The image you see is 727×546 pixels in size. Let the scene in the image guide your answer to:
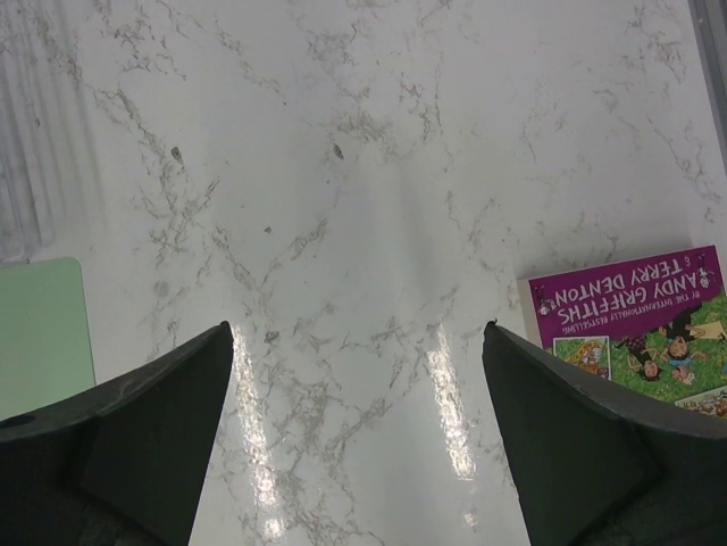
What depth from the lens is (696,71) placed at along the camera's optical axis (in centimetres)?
32.6

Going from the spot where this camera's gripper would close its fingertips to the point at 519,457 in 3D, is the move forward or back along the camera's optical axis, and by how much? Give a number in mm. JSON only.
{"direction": "back", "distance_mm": 33}

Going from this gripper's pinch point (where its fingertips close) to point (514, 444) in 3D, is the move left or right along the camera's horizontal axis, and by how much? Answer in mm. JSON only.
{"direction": "right", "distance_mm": 43}

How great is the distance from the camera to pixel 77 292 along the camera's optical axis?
35.3cm

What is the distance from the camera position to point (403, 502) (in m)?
0.333

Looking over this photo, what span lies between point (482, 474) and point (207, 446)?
26.4 cm

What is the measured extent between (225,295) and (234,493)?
15.3 centimetres

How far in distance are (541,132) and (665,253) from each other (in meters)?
0.121

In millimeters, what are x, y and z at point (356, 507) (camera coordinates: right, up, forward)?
(-4, -177, 335)

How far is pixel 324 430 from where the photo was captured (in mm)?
338

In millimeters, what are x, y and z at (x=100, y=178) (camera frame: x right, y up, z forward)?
(-210, 77, 354)

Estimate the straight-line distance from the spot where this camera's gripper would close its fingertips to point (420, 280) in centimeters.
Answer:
19.3

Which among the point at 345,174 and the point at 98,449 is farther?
the point at 345,174

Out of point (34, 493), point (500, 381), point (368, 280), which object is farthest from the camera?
point (368, 280)

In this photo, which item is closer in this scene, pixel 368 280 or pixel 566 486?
pixel 566 486

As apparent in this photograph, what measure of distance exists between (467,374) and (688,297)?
0.158 meters

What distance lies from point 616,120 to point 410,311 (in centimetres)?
20.9

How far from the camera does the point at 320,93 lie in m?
0.344

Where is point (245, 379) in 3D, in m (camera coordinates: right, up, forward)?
(-0.089, -0.081, 0.343)

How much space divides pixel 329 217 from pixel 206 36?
177 millimetres

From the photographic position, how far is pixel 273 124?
0.346 m

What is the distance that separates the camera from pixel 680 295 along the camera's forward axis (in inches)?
11.73

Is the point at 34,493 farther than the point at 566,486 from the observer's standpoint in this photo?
No

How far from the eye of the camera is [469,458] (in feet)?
1.083

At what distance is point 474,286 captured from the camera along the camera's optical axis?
0.332 metres

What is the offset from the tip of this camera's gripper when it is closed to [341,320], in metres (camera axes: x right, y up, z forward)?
(-0.013, -0.014, 0.190)

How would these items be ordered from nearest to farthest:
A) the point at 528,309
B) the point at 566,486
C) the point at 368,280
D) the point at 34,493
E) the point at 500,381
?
the point at 34,493, the point at 566,486, the point at 500,381, the point at 528,309, the point at 368,280
